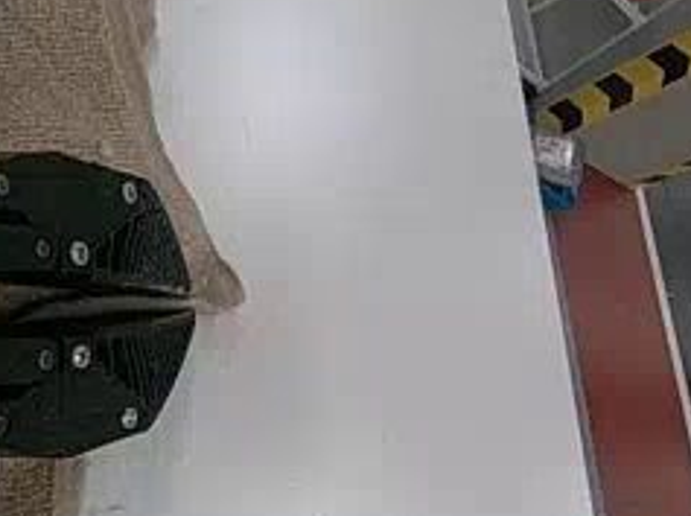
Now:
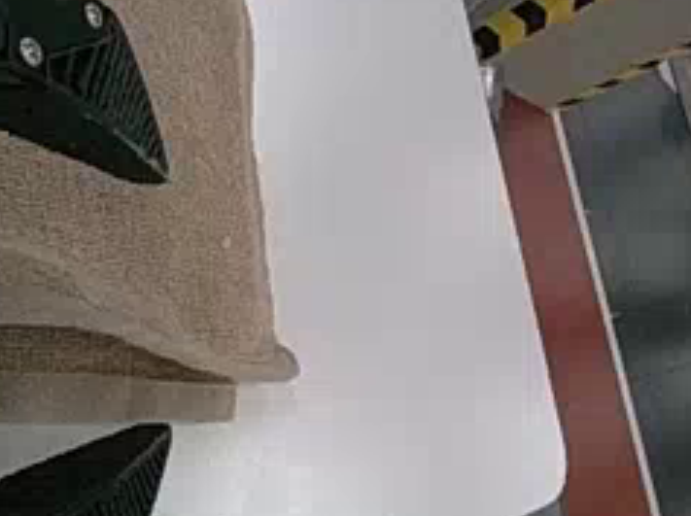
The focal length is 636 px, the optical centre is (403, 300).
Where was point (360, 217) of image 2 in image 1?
[334, 360]
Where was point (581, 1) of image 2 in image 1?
[670, 76]
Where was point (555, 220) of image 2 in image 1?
[634, 301]
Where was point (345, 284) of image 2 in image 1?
[296, 463]
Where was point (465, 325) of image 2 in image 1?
[480, 504]
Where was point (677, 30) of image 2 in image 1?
out of view
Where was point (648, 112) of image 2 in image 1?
out of view
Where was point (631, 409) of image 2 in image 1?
out of view
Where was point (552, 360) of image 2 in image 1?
[624, 455]
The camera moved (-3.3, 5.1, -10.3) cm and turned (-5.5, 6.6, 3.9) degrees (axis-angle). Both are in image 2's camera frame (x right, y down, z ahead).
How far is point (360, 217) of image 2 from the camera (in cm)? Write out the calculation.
Same point in image 1: (334, 360)
Lens distortion: small
Corrected for the turn = (334, 360) rotated by (5.5, -6.6, -3.9) degrees = (261, 306)
Shift in x = 261 - 360 = -99 px
Pixels from centre = 261 - 403 = -142 px
Depth = (focal length * move right - pixels from centre * move ahead) / shift = (636 * (-3.3) - (-142) * (-10.3)) / (-99) = (-2098.8 - 1462.6) / (-99) = -3561.4 / (-99) = 36.0 cm
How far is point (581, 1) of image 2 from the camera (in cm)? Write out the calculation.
Same point in image 1: (670, 76)
Lens distortion: small
Corrected for the turn = (670, 76) rotated by (5.5, -6.6, -3.9) degrees = (579, 0)
Shift in x = 579 - 581 = -2 px, too small to triangulate
Depth: about 213.0 cm
